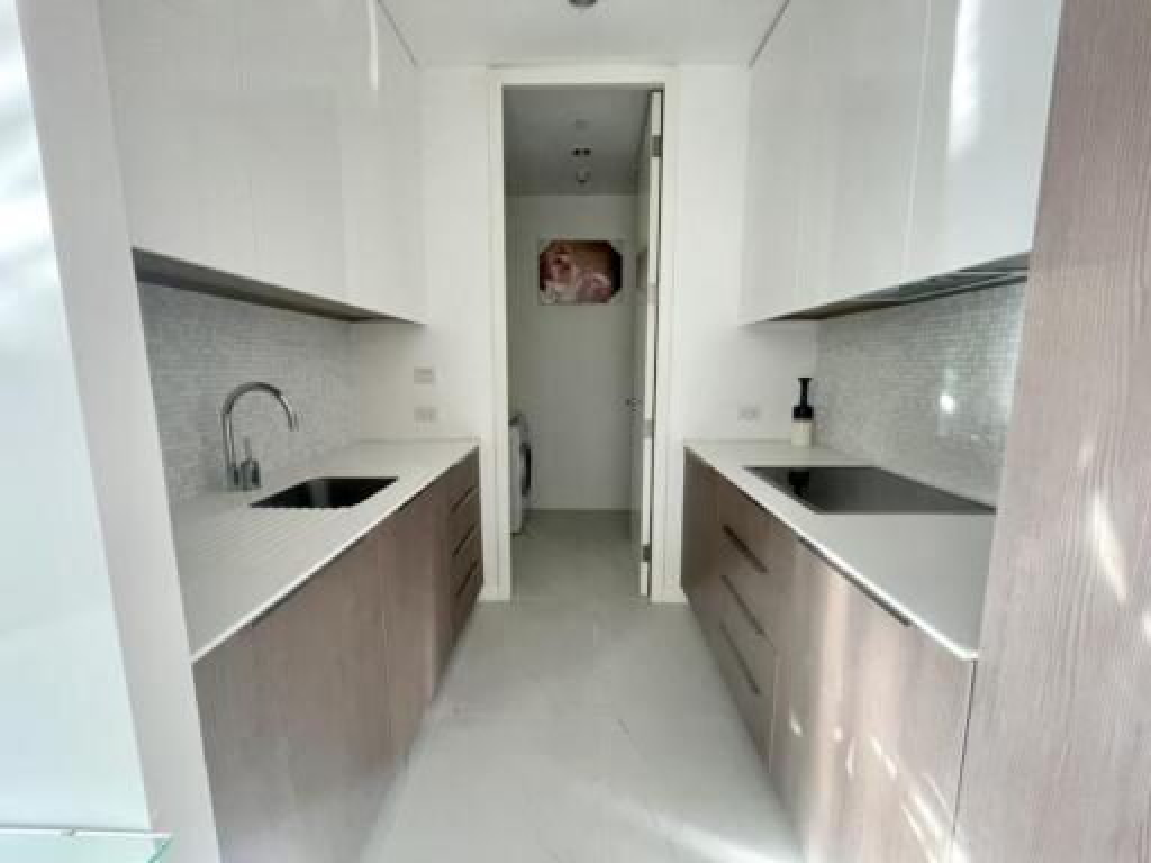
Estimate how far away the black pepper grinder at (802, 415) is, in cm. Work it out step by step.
Edges: (802, 376), (802, 447)
True span ≈ 33.1 cm
Span in pixels = 447 − 376 = 71 px
Focal length ≈ 520 px
Depth = focal length × true span / span in pixels = 520 × 33.1 / 71 = 242.4 cm
